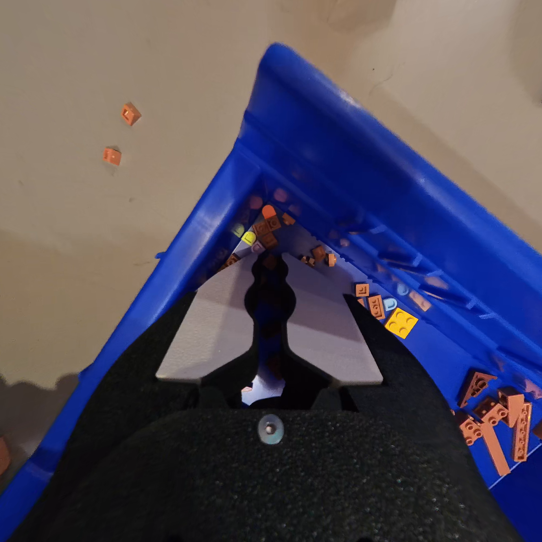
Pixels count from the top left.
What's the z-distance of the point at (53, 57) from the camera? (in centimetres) 13.3
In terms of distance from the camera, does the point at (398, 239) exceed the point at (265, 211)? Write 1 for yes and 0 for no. 0
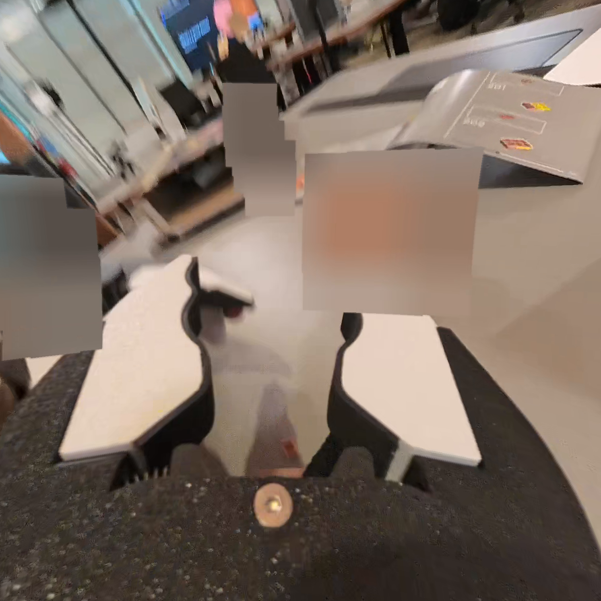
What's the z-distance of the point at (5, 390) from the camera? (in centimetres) 29.7
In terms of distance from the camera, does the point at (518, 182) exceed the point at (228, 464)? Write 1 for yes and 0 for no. 1
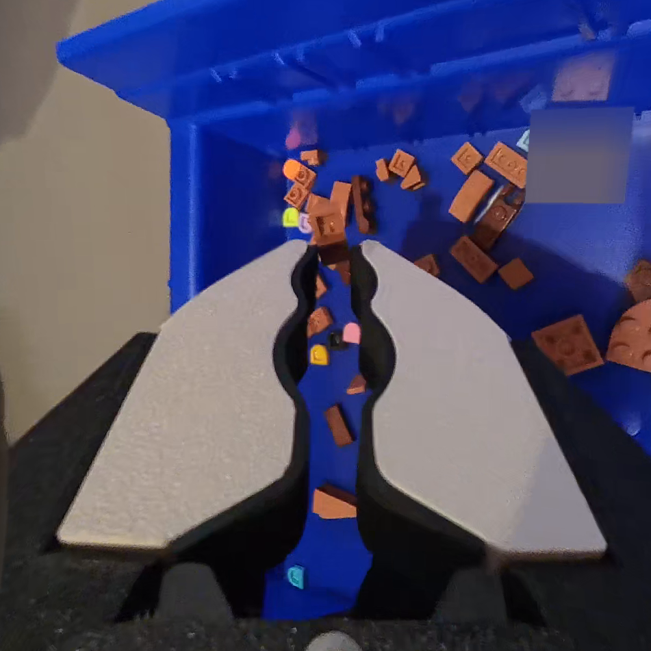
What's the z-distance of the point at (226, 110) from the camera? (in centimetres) 18.0
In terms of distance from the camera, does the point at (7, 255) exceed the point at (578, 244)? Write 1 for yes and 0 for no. 1
